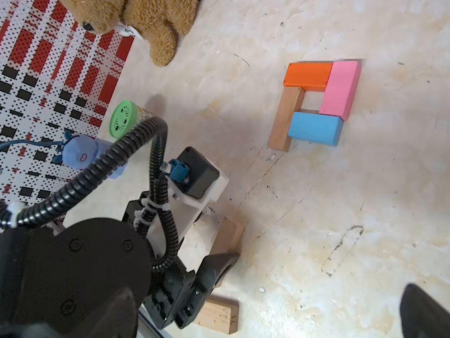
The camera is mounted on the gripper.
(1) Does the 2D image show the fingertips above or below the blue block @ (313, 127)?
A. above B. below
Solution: B
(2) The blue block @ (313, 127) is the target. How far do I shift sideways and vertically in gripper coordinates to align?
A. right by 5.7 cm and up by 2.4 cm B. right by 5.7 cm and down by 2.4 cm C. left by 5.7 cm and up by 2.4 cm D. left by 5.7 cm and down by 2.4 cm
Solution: B
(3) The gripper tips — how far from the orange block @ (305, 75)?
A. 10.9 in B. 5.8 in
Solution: A
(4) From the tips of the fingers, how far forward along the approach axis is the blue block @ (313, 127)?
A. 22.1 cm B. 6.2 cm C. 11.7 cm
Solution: A
